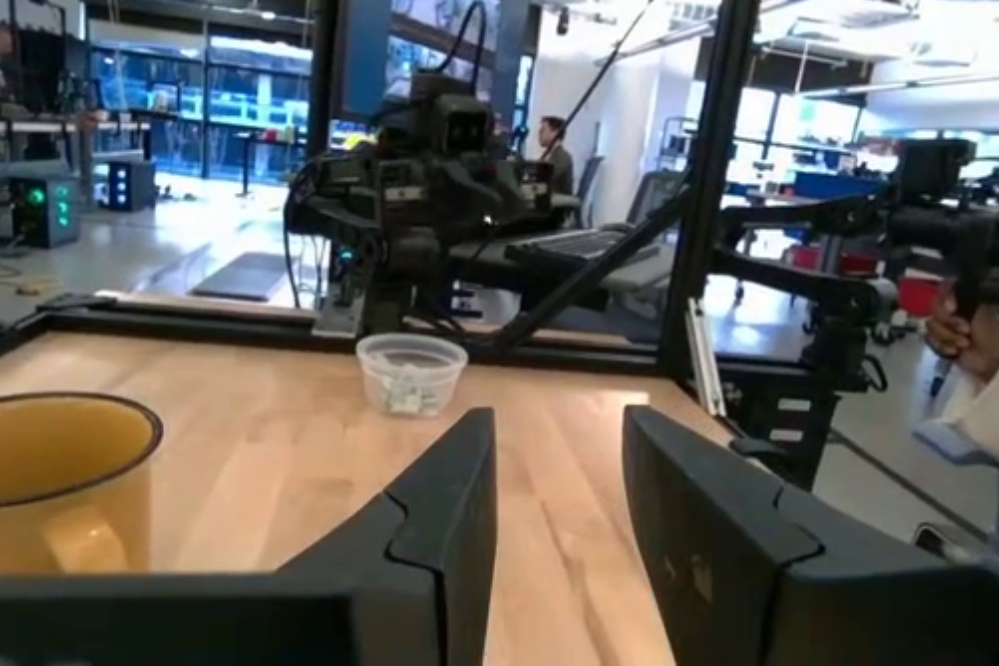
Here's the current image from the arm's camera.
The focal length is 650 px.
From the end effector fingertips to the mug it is 35.7 centimeters.
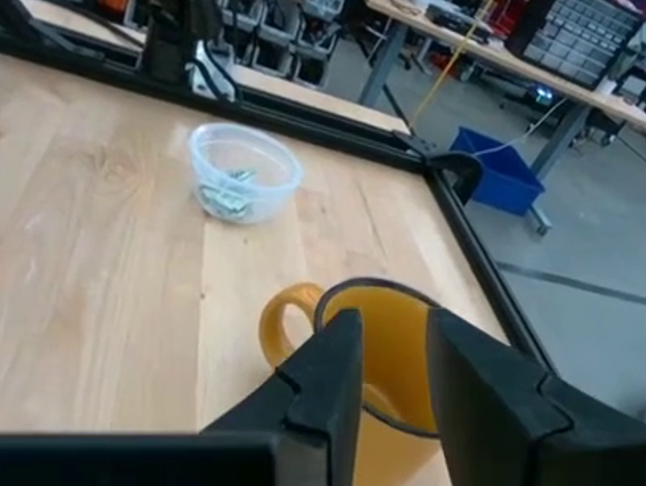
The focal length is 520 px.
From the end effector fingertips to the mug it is 15.9 centimeters.
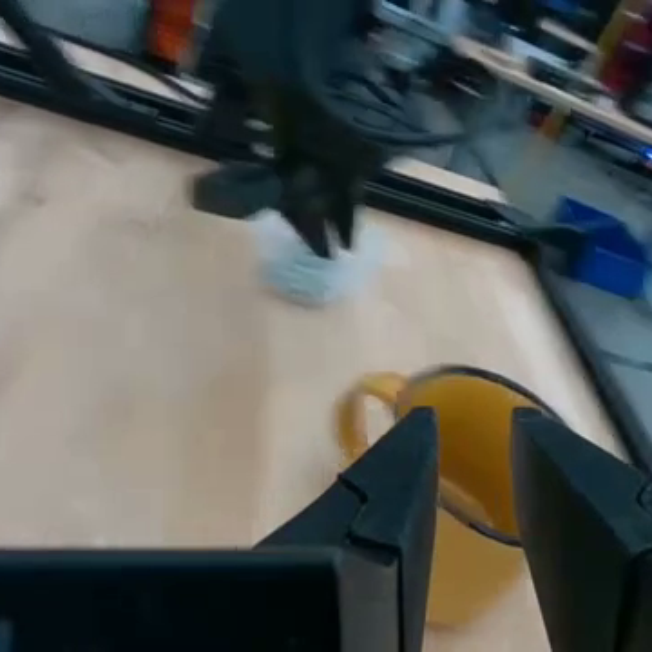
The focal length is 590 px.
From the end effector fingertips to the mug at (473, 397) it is 22.5 centimeters.
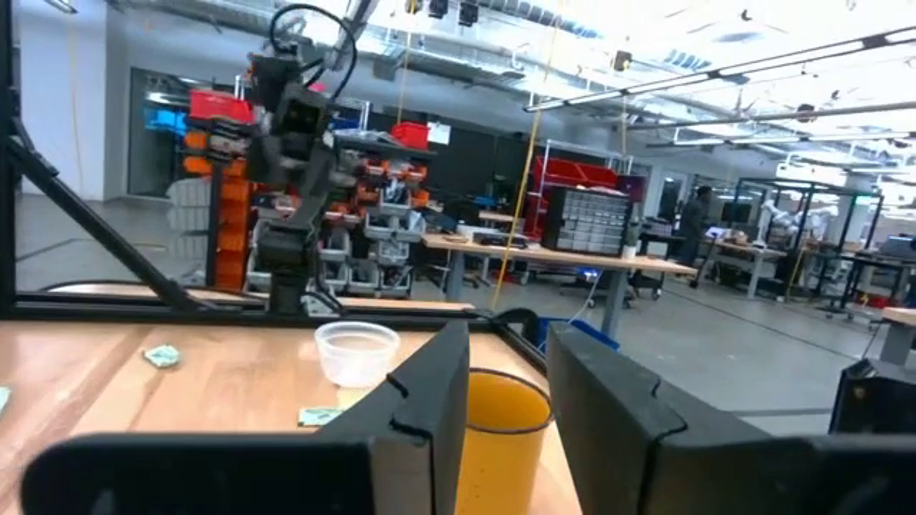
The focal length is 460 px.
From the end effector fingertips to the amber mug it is 33.9 centimeters.
